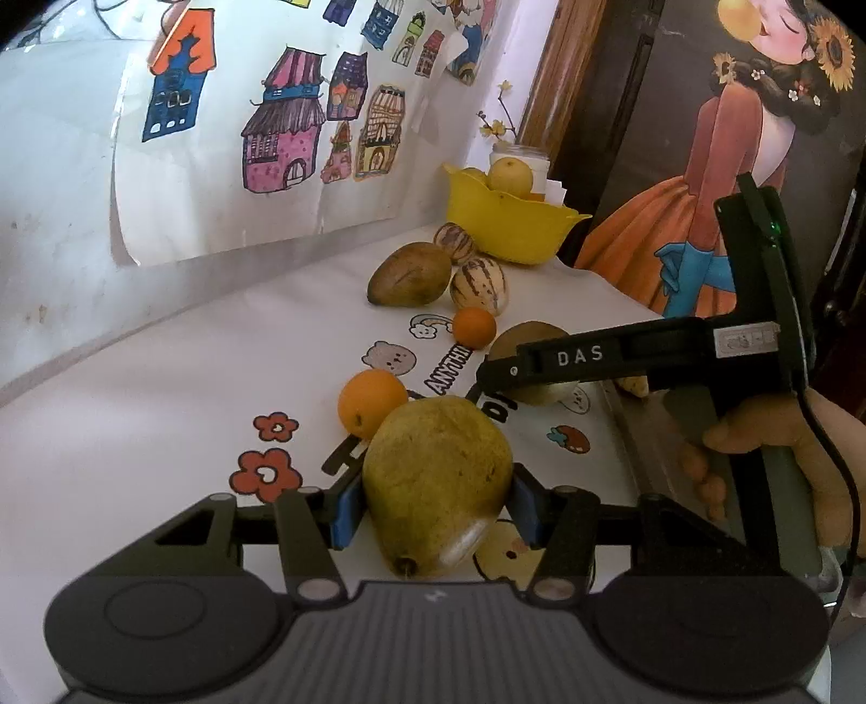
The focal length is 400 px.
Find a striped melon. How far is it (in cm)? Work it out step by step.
Pixel: (479, 284)
Opposite edges: (452, 278), (507, 290)
Size in the image = sqrt((507 - 452)^2 + (290 - 278)^2) = 56 px
True size: about 4.7 cm
Depth = focal length * true size / size in the image = 400 * 4.7 / 56 = 33.6 cm
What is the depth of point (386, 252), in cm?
42.8
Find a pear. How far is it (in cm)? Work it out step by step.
Pixel: (437, 463)
Opposite edges: (368, 505), (512, 461)
Size in the image = sqrt((512 - 368)^2 + (505 - 461)^2) = 151 px
True size: about 5.0 cm
Depth = focal length * true size / size in the image = 400 * 5.0 / 151 = 13.2 cm
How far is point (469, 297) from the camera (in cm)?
32.5
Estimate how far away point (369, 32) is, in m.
0.239
